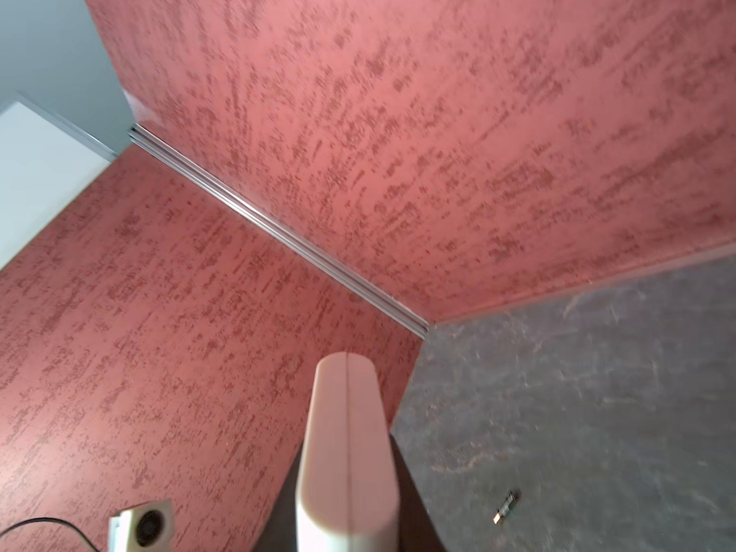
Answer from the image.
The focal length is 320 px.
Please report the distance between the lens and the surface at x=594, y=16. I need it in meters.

0.289 m.

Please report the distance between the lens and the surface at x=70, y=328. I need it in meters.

0.656 m.

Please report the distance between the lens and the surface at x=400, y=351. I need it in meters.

0.949 m.

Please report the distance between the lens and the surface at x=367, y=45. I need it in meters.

0.382 m.

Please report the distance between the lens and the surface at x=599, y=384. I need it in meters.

0.430 m.

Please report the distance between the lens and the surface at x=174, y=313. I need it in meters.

0.744 m.

